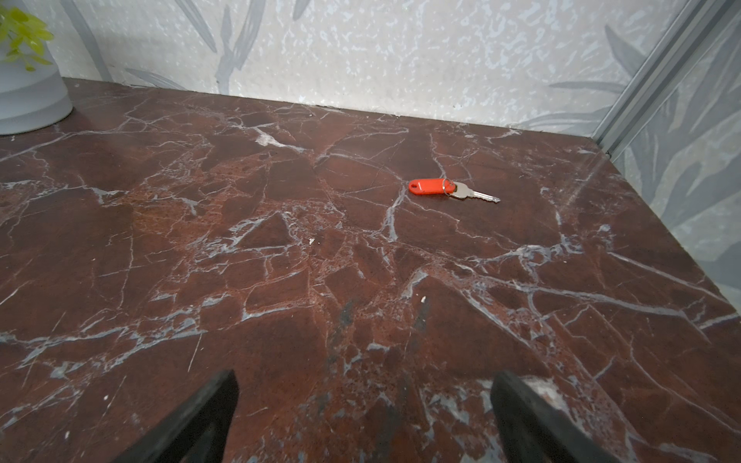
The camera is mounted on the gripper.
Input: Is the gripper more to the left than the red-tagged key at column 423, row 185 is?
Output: yes
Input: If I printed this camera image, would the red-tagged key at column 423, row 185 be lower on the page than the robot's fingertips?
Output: No.
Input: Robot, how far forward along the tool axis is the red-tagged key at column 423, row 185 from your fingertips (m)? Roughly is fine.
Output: 0.20 meters along the approach axis.
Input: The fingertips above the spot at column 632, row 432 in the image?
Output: Yes.
